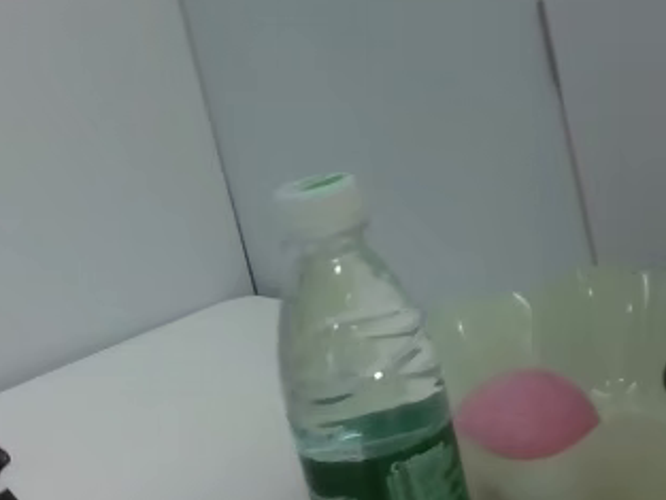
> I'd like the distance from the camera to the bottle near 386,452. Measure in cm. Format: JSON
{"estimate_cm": 46.2}
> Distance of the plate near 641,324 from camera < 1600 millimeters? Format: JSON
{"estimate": true}
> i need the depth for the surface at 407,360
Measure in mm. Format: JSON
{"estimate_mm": 461}
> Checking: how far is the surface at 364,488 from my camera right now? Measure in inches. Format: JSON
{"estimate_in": 18.4}
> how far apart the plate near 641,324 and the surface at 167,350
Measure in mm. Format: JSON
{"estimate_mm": 395}
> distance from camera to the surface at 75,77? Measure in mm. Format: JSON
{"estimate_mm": 958}
